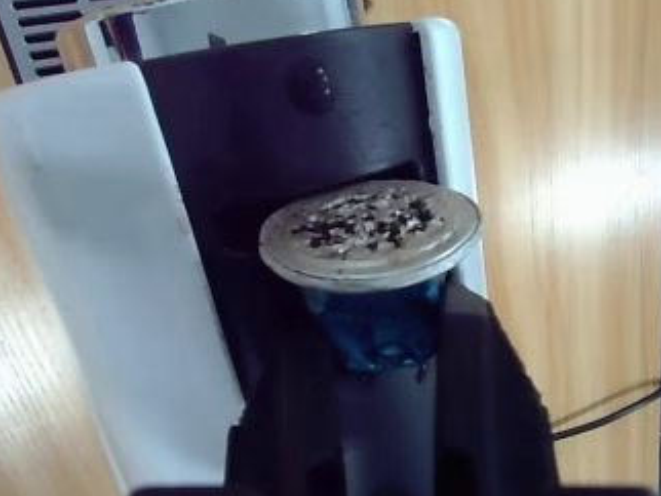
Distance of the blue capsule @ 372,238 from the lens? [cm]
9.8 centimetres from the camera.
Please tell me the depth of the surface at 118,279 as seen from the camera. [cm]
Somewhere near 11.1 centimetres.
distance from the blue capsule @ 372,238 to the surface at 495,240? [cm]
It comes to 32.0 centimetres.
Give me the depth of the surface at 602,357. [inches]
Close to 18.3 inches.
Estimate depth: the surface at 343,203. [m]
I'd estimate 0.108 metres.
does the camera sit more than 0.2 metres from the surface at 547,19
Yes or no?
Yes.
